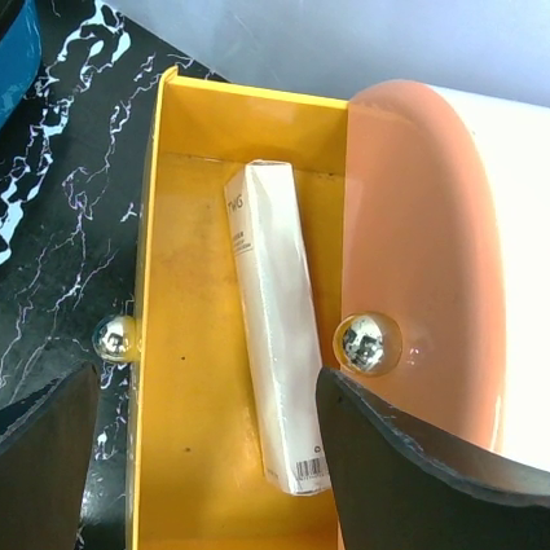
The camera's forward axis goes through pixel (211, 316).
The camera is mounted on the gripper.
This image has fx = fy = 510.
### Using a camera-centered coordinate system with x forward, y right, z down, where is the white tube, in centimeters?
24.6, 3.4, 1.1

